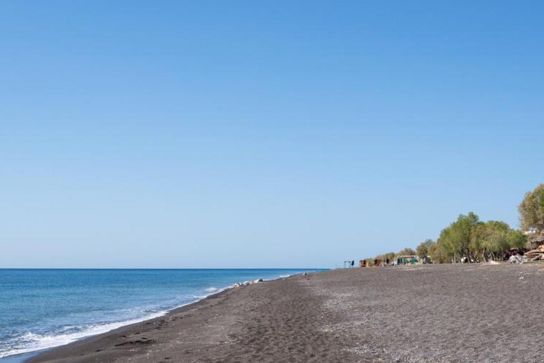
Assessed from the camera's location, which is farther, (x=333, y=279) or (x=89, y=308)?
(x=333, y=279)

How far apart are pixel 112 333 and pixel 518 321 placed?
13.7 metres

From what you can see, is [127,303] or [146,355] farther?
[127,303]

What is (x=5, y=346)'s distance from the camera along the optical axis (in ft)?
63.7

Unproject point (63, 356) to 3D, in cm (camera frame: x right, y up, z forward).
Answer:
(-588, -499, 1510)

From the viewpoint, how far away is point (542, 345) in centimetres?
1050

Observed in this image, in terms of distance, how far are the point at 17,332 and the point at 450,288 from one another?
788 inches

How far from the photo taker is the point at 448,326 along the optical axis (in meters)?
14.1

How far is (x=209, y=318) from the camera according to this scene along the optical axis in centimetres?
2259

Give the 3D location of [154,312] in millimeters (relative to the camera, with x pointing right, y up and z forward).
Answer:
(-6968, -7857, 31807)

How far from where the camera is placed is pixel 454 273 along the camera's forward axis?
39625 mm

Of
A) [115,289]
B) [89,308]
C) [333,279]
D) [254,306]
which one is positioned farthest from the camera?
[115,289]

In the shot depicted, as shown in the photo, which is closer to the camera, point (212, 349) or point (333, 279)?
point (212, 349)

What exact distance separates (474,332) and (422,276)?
2876 centimetres

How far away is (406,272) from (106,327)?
33.5 metres

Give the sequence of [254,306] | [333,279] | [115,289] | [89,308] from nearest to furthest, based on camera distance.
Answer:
1. [254,306]
2. [89,308]
3. [333,279]
4. [115,289]

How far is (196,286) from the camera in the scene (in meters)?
76.0

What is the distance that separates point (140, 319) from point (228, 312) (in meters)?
5.52

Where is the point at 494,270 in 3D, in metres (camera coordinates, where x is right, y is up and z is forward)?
(15.60, -6.37, 37.50)

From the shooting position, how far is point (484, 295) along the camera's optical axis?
20185 millimetres

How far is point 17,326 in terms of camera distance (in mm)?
26713

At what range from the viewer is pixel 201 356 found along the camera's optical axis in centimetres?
1289

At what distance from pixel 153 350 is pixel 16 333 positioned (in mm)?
12179
